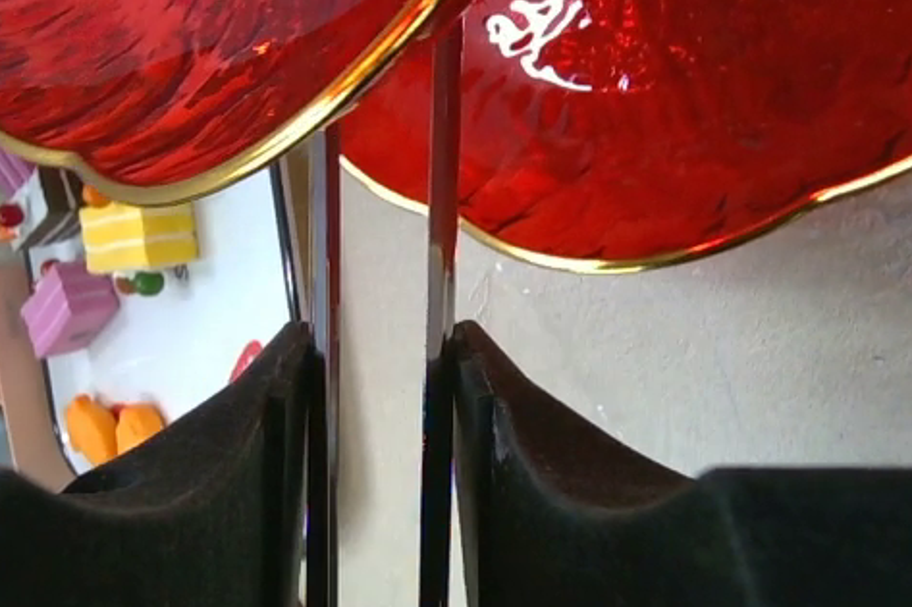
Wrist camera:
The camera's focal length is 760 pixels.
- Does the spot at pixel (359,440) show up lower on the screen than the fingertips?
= yes
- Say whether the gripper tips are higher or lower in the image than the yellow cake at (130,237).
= lower
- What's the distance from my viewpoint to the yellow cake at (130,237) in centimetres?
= 34.2
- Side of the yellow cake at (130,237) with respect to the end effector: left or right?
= left
